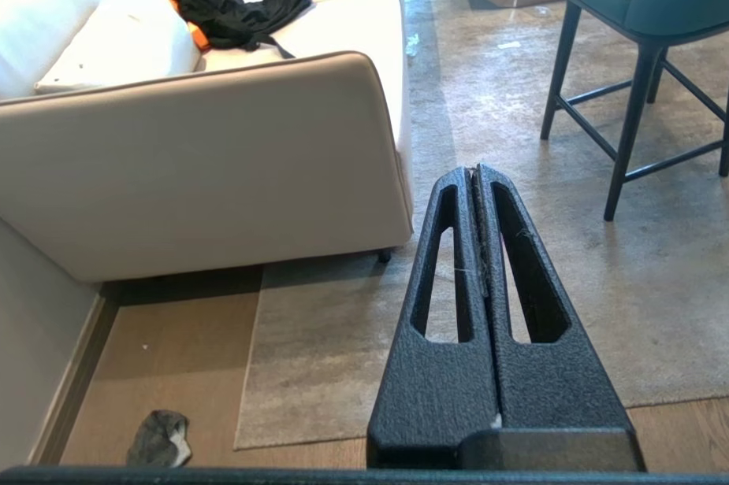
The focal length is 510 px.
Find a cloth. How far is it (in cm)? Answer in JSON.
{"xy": [160, 438], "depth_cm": 111.4}
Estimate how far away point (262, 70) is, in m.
0.848
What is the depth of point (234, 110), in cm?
89.2
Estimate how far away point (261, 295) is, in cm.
134.6
